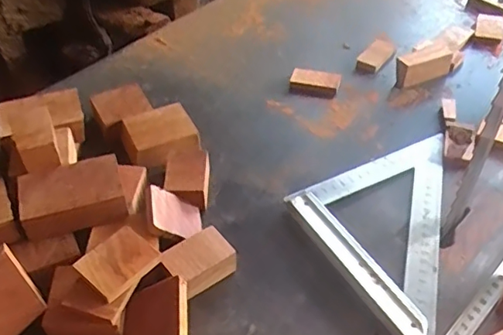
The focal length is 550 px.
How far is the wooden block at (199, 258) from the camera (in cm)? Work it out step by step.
Edges: (169, 274), (225, 239)
Real size ~ 5.5 cm
Size in the image = sqrt((225 - 169)**2 + (274 - 239)**2) = 66 px
Distance from the camera = focal length * real size / size in the image = 550 * 5.5 / 66 = 45.8 cm
